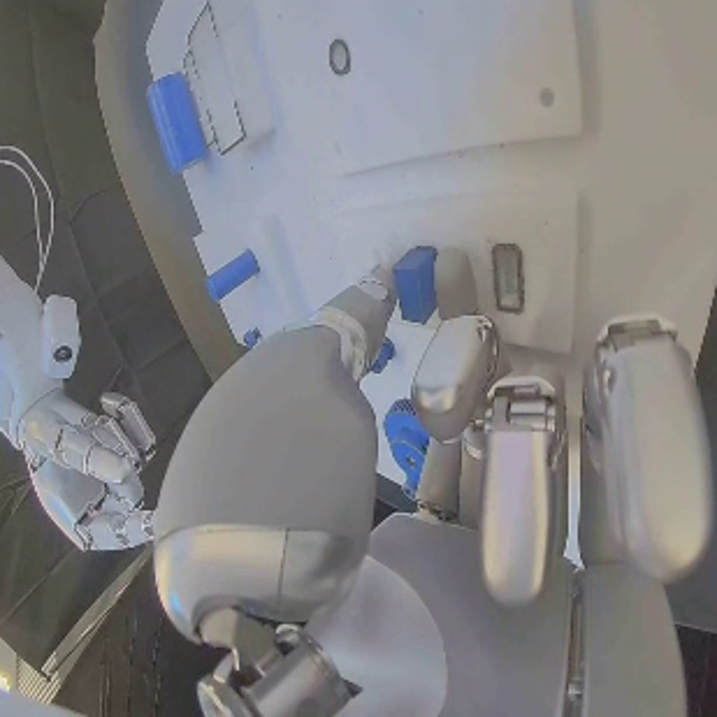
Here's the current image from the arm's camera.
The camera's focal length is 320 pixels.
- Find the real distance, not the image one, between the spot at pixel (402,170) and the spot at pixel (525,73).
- Roughly 6.2 cm in a straight line.
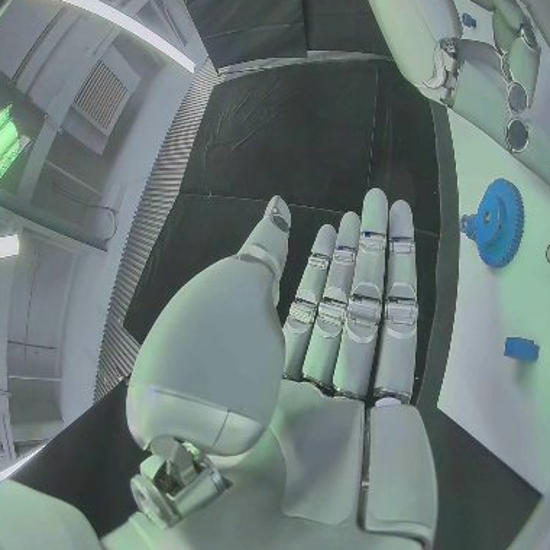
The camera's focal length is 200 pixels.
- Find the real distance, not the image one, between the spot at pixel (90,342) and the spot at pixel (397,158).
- Roughly 228.1 cm in a straight line.
